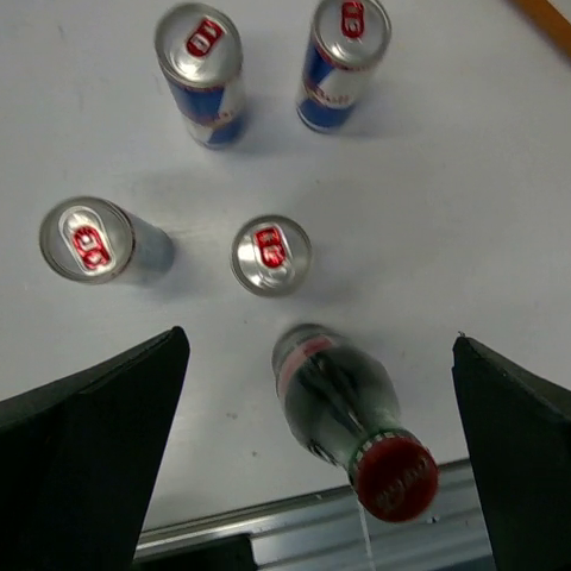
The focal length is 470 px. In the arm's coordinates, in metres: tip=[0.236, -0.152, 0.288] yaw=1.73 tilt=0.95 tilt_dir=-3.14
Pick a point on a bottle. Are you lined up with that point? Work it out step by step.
Bottle: pixel (334, 391)
Spot straight below the gripper: (269, 322)
Offset right in the picture ≈ 0.017 m
Offset up in the picture ≈ -0.025 m
Picture right, in the arm's axes = (cos(yaw), sin(yaw)) = (cos(1.73), sin(1.73)) = (-0.159, 0.987)
Picture up, in the arm's axes = (-sin(yaw), cos(yaw)) = (-0.987, -0.159)
Move = offset right · picture right + offset up · picture up = 0.017 · (-0.159, 0.987) + (-0.025) · (-0.987, -0.159) = (0.022, 0.021) m
Goal = tip + move = (0.236, -0.152) + (0.022, 0.021) = (0.258, -0.131) m
Distance to move = √(0.022² + 0.021²) = 0.030 m
Lined up (within 0.02 m)? 0.030 ≥ 0.02, so no
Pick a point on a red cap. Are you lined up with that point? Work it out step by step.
Red cap: pixel (399, 472)
Spot straight below the gripper: (269, 322)
Offset right in the picture ≈ 0.024 m
Offset up in the picture ≈ -0.039 m
Picture right, in the arm's axes = (cos(yaw), sin(yaw)) = (cos(1.73), sin(1.73)) = (-0.159, 0.987)
Picture up, in the arm's axes = (-sin(yaw), cos(yaw)) = (-0.987, -0.159)
Move = offset right · picture right + offset up · picture up = 0.024 · (-0.159, 0.987) + (-0.039) · (-0.987, -0.159) = (0.035, 0.030) m
Goal = tip + move = (0.236, -0.152) + (0.035, 0.030) = (0.271, -0.122) m
Distance to move = √(0.035² + 0.030²) = 0.046 m
Lined up (within 0.02 m)? 0.046 ≥ 0.02, so no
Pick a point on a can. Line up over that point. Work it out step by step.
Can: pixel (198, 42)
Spot straight below the gripper: (269, 322)
Offset right in the picture ≈ -0.054 m
Offset up in the picture ≈ 0.173 m
Picture right, in the arm's axes = (cos(yaw), sin(yaw)) = (cos(1.73), sin(1.73)) = (-0.159, 0.987)
Picture up, in the arm's axes = (-sin(yaw), cos(yaw)) = (-0.987, -0.159)
Move = offset right · picture right + offset up · picture up = -0.054 · (-0.159, 0.987) + 0.173 · (-0.987, -0.159) = (-0.162, -0.081) m
Goal = tip + move = (0.236, -0.152) + (-0.162, -0.081) = (0.074, -0.233) m
Distance to move = √((-0.162)² + (-0.081)²) = 0.181 m
Lined up before moving (within 0.02 m)? 0.181 ≥ 0.02, so no
